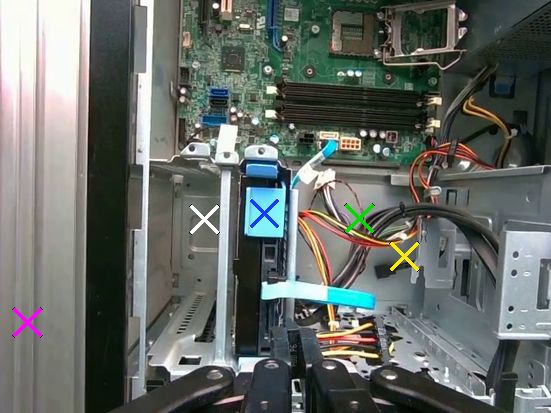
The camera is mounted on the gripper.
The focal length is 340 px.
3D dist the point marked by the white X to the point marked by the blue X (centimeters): 16.5
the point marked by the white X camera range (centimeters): 33.4
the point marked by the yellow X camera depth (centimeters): 34.4
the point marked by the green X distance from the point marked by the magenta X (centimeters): 34.6
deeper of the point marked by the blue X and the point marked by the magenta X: point marked by the magenta X
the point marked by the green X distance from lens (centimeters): 33.9
